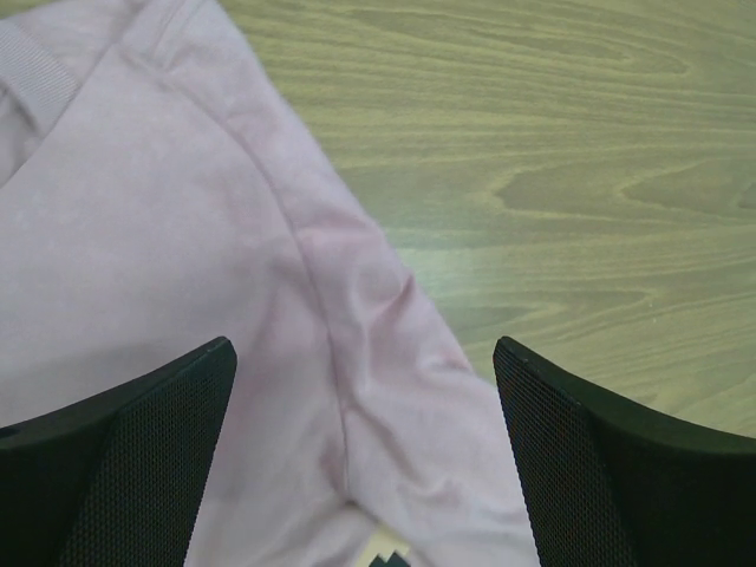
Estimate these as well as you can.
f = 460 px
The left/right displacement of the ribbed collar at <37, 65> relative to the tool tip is 13.1 centimetres left.
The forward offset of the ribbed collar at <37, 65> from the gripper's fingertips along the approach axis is 10.4 centimetres.
